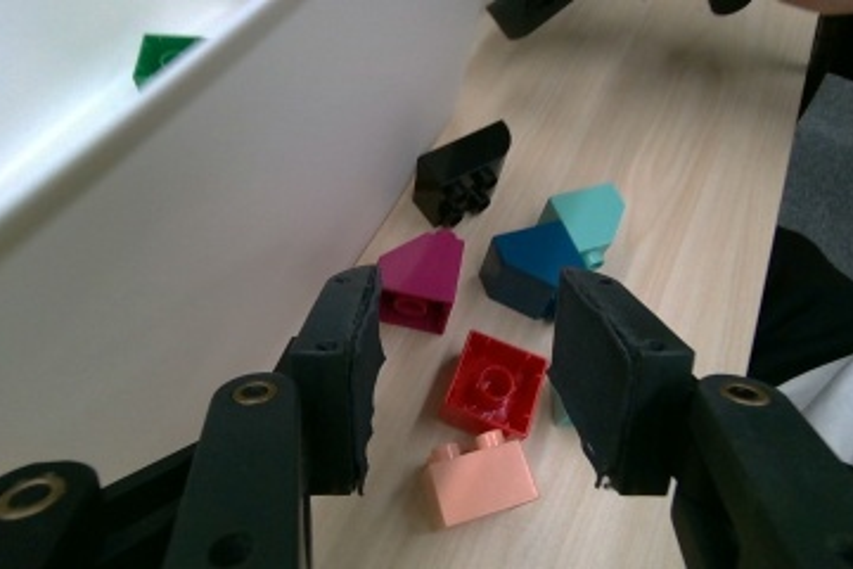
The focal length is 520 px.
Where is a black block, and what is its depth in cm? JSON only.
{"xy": [463, 174], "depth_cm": 22.1}
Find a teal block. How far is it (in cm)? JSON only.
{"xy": [586, 214], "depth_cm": 21.8}
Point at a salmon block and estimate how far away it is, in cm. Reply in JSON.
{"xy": [482, 482], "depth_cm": 16.2}
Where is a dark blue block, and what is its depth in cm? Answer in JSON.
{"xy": [534, 266], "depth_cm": 20.3}
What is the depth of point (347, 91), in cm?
13.2
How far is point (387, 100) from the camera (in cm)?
16.4
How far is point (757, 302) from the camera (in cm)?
24.2
